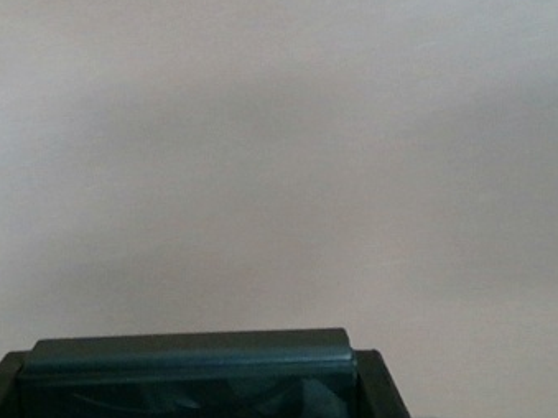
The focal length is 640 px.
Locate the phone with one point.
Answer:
(186, 417)

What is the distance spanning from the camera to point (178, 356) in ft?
0.44

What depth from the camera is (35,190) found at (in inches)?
13.30

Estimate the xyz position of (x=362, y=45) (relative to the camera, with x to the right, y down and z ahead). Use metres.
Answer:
(0.041, -0.081, 0.310)

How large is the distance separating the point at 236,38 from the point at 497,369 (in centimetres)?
21.8

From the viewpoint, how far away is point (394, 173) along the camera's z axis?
32.6cm

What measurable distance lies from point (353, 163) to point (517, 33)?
100mm

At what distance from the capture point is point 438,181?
12.82 inches

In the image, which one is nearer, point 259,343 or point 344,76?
point 259,343

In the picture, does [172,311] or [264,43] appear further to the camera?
[172,311]

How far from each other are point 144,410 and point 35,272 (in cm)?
23.9

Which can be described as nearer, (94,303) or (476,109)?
(476,109)

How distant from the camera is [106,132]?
32.8 cm

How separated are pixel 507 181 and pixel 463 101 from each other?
0.05 meters

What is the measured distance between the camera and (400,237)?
334 mm

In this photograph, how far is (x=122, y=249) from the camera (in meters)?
0.34

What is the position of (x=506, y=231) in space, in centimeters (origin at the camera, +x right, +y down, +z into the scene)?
(11.3, 1.0, 33.0)

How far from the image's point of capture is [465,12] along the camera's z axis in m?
0.30
